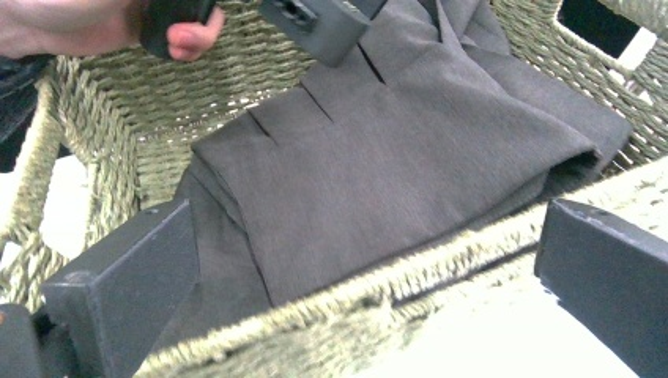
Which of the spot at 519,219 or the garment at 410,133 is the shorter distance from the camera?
the spot at 519,219
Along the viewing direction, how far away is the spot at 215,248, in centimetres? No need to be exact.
around 21 centimetres
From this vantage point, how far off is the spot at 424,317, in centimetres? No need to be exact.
around 16 centimetres
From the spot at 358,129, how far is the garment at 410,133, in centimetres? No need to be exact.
around 4 centimetres
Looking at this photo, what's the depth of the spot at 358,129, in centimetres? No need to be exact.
around 24 centimetres
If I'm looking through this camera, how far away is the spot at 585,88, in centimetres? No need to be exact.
around 27 centimetres
